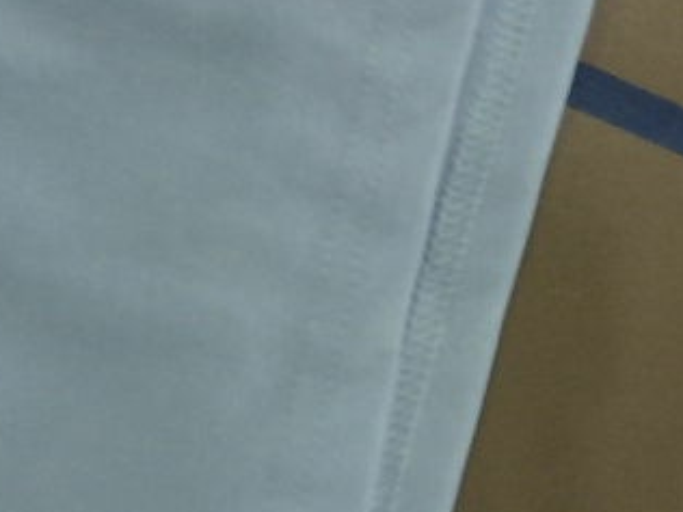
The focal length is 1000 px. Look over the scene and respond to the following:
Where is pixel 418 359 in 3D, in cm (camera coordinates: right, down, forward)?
(1.5, 2.0, 20.0)

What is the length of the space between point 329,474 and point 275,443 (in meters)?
0.012

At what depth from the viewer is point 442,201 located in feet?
0.655

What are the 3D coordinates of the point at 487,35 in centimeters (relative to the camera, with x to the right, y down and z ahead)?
(2.9, -4.4, 19.7)

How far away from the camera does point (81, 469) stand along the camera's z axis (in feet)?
0.612

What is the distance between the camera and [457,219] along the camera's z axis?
20.1 cm

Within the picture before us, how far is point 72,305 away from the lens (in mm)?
186

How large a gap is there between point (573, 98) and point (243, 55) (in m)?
0.069

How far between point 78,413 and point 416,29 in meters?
0.097

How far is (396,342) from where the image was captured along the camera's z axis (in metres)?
0.198

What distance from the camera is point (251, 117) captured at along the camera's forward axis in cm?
19.0

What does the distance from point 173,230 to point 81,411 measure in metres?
0.037

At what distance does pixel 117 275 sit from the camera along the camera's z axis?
0.187m

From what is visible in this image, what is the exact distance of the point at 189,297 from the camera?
18.9 centimetres

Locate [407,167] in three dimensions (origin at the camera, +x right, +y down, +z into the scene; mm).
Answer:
(13, -18, 196)

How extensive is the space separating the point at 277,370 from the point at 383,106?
0.181 ft

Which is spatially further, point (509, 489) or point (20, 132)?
point (509, 489)

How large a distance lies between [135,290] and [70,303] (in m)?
0.012

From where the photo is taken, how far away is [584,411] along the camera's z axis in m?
0.207
